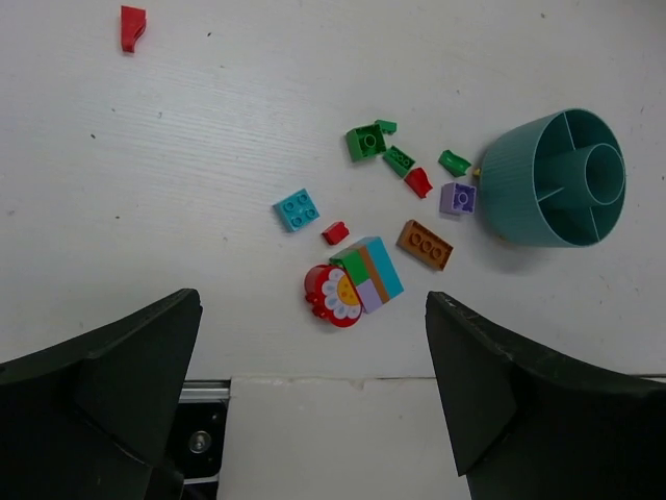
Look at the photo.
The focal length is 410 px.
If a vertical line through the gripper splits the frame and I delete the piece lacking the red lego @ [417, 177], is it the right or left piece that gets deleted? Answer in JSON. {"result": "left"}
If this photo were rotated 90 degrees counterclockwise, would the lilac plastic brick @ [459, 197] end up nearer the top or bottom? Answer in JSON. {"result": "top"}
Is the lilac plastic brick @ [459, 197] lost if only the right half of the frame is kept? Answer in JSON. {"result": "no"}
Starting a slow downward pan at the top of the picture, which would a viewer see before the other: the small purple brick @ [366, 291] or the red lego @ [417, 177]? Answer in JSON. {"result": "the red lego"}
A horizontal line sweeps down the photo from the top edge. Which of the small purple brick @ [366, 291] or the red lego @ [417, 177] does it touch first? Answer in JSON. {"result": "the red lego"}
